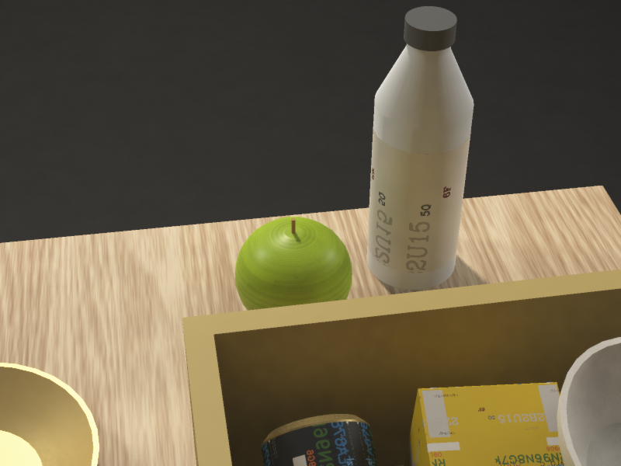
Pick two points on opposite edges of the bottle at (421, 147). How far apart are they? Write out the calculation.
Real span ≈ 5.9 cm
Endpoints: (372, 145), (468, 150)
Apparent span = √((468 - 372)² + (150 - 145)²) = 96 px
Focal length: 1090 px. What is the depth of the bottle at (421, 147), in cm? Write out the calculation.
Distance = focal length · real span / apparent span = 1090 · 5.9 / 96 = 67.0 cm
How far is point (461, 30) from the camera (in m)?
2.260
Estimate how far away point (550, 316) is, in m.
0.552
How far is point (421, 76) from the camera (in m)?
0.636
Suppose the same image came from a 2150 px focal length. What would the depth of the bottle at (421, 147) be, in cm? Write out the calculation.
Distance = focal length · real span / apparent span = 2150 · 5.9 / 96 = 132.1 cm
